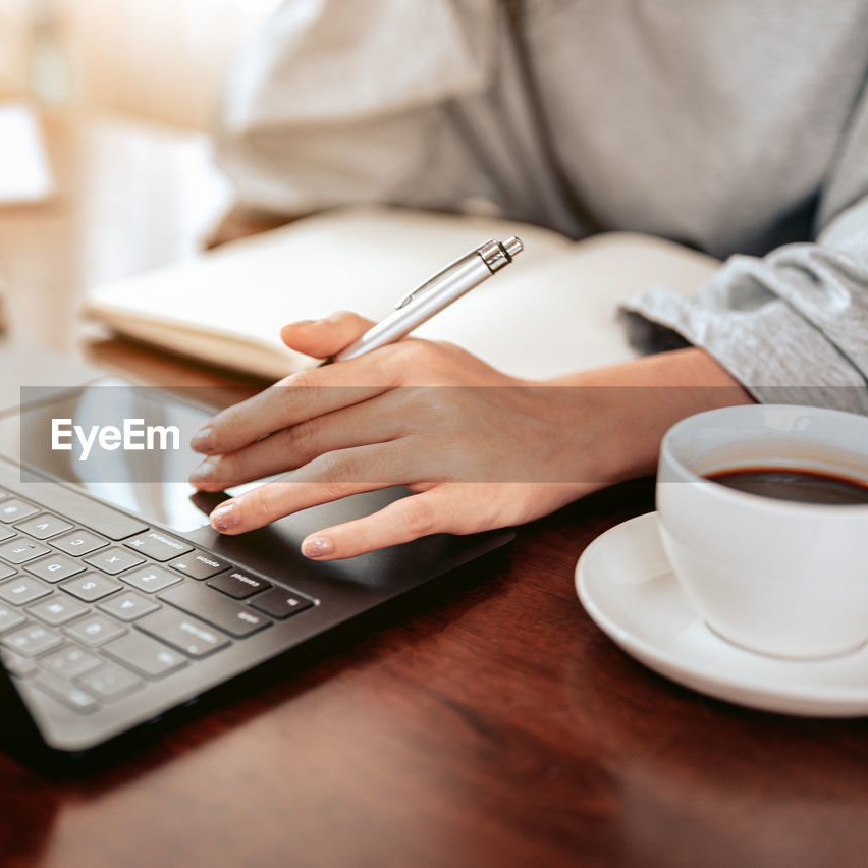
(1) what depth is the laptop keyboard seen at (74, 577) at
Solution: The laptop keyboard seen at (74, 577) has a depth from the camera of 632 millimeters.
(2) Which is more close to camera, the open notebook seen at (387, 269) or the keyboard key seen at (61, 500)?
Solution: Between the open notebook seen at (387, 269) and the keyboard key seen at (61, 500), the one that comes first in depth is the keyboard key.
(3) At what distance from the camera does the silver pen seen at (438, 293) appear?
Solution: The estimated depth of the silver pen seen at (438, 293) from the camera is 701 millimeters.
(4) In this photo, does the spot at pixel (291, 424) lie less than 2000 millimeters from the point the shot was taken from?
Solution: Yes
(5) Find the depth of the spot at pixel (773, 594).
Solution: In camera coordinates, the spot at pixel (773, 594) has a depth of 568 millimeters.
